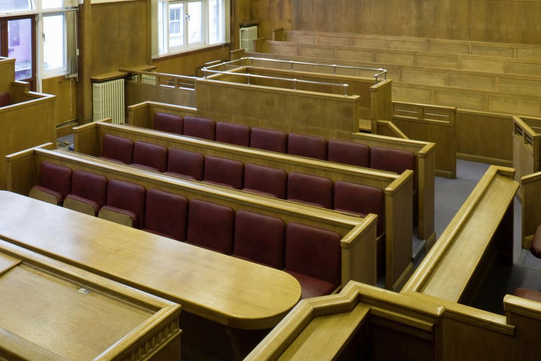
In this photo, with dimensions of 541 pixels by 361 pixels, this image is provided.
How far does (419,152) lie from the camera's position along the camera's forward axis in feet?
14.1

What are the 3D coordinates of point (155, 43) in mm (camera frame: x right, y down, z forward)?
(-1504, -1790, 8454)

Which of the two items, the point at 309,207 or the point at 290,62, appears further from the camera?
the point at 290,62

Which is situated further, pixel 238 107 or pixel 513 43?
pixel 513 43

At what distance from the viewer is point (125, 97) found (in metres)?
7.89

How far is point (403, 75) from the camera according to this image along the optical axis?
739 cm

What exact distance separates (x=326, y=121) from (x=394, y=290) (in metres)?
1.73

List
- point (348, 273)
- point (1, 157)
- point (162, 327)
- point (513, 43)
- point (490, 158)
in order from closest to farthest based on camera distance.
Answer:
point (162, 327) < point (348, 273) < point (1, 157) < point (490, 158) < point (513, 43)

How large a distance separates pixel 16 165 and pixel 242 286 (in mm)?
2399

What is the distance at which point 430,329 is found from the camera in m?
1.53

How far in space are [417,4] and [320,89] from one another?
3.36 meters

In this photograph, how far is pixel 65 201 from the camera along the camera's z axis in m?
3.95

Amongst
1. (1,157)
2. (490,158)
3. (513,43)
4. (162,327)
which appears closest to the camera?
(162,327)

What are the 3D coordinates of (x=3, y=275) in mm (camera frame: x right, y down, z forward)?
(-916, 328, 2251)

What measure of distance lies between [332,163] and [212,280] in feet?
6.11

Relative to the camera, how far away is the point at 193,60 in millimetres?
9161

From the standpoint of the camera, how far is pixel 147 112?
5614 millimetres

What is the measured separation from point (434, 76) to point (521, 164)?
2.35 meters

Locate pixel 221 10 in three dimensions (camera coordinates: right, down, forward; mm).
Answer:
(-732, -2549, 9639)

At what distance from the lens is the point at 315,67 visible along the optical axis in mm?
7698

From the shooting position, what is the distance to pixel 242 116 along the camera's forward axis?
18.0ft

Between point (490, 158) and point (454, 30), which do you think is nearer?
point (490, 158)

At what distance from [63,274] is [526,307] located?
5.18 ft
